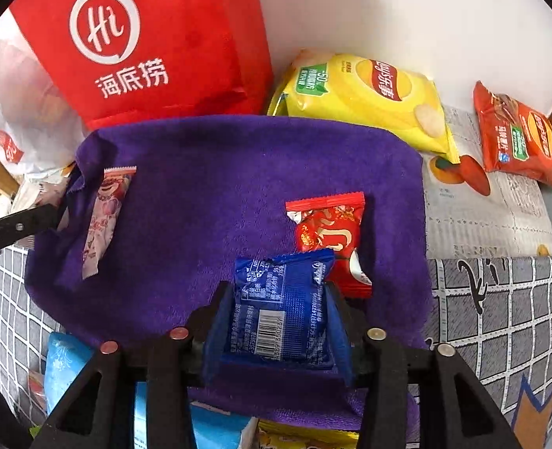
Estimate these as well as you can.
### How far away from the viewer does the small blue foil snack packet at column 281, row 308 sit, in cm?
roughly 9.9 cm

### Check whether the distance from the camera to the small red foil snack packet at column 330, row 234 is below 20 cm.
yes

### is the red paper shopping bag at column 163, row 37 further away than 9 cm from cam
yes

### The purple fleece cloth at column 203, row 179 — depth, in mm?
roughly 201 mm

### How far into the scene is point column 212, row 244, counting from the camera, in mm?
roughly 176 mm

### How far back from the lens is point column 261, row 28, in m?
roughly 0.186 m

